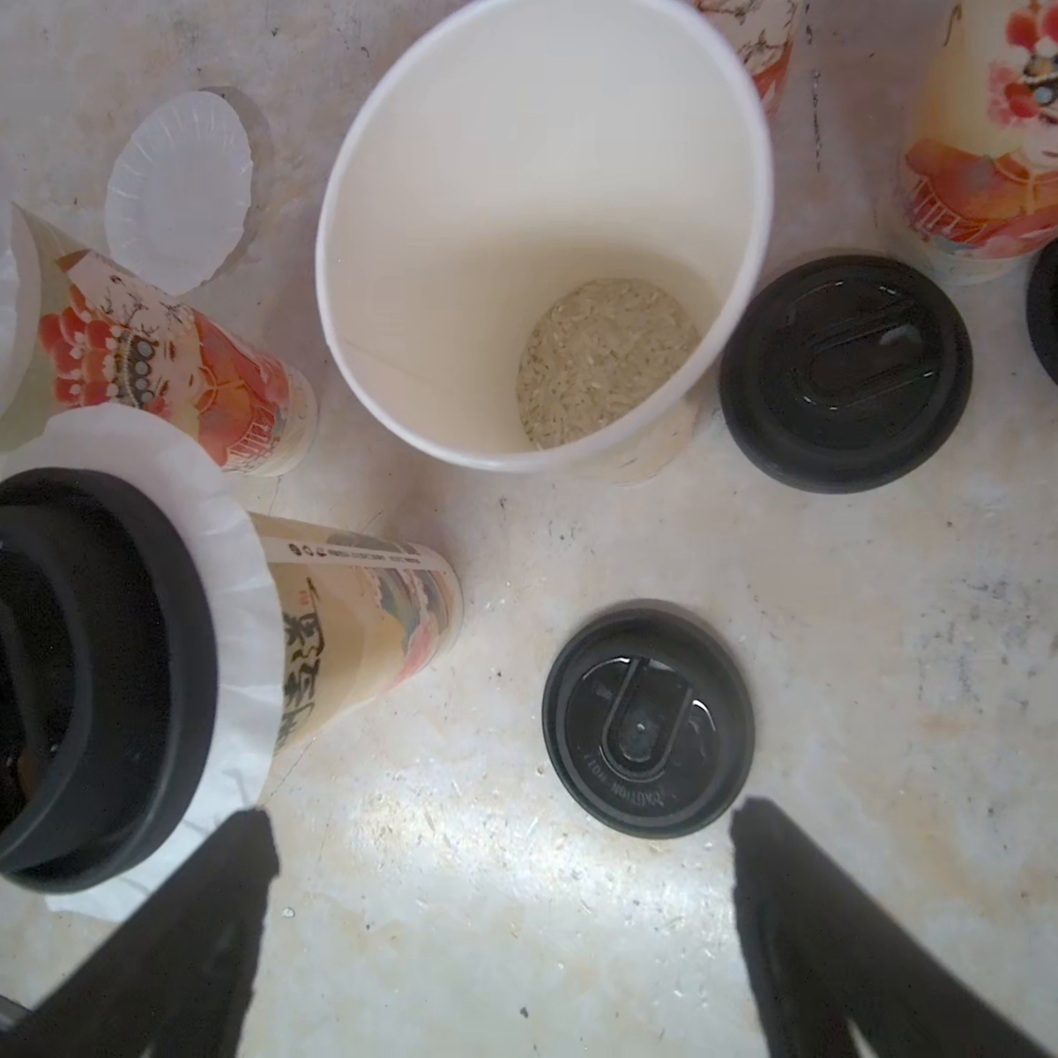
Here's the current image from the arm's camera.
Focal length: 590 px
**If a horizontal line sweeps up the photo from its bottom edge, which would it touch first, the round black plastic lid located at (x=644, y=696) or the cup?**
The round black plastic lid

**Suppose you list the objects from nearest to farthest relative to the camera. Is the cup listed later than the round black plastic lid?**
No

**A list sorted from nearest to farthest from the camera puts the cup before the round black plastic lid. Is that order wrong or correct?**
Correct

